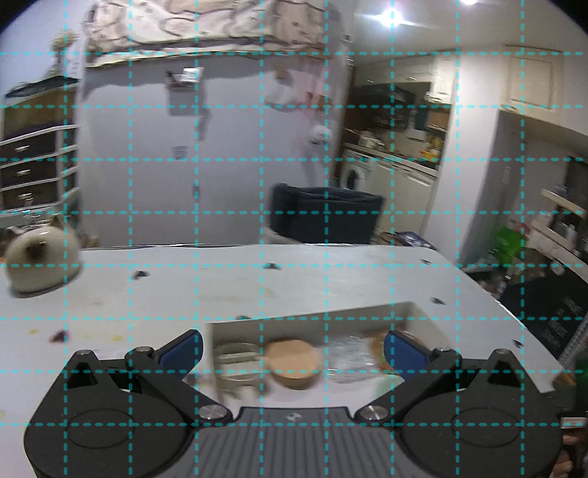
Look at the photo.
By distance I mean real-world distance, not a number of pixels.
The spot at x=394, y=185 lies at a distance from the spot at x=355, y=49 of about 1.51 m.
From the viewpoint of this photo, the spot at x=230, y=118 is 0.96 m away.
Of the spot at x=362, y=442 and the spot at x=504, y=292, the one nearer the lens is the spot at x=362, y=442.
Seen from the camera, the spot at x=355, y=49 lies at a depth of 2.09 m.
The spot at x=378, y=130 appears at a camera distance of 3.10 m.
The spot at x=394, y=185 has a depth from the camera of 2.31 m.
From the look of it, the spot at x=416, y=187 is 2.03 m from the camera.
